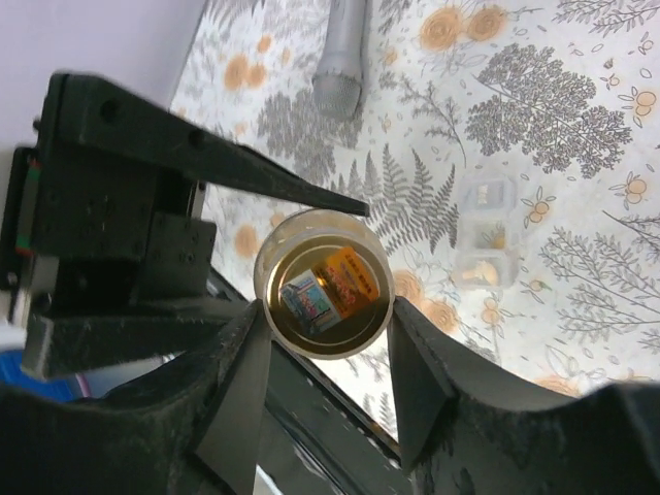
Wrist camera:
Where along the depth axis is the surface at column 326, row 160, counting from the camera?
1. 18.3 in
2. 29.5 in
1

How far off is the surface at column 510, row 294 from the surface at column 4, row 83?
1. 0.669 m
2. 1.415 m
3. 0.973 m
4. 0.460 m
1

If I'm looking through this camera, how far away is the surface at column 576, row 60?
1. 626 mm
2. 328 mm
2

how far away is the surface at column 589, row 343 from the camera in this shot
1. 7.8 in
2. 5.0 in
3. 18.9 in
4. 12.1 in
4

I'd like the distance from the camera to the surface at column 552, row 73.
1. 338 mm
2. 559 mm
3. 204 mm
1

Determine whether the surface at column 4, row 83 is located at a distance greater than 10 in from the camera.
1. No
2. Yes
2

